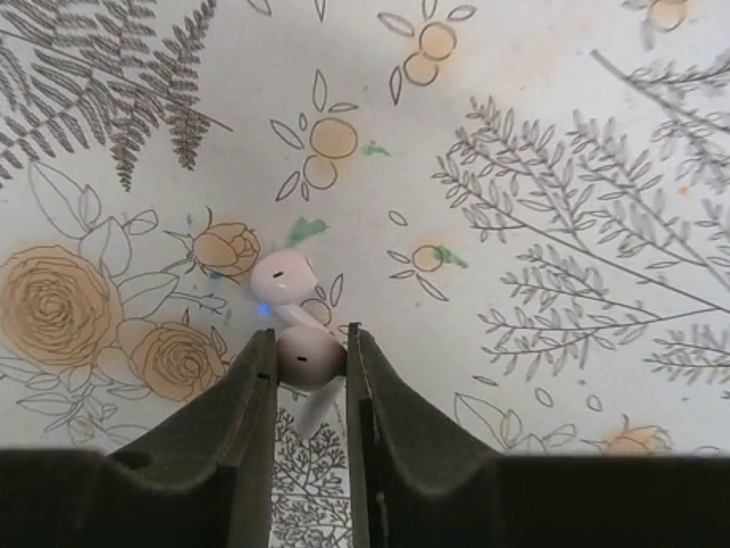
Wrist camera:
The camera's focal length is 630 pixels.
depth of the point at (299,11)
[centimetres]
16.0 centimetres
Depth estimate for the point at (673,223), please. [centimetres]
17.9 centimetres
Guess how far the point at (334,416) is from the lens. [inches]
7.7 inches
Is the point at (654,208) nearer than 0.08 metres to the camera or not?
no
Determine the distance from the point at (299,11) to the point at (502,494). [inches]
6.0 inches
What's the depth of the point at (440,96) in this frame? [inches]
6.6 inches
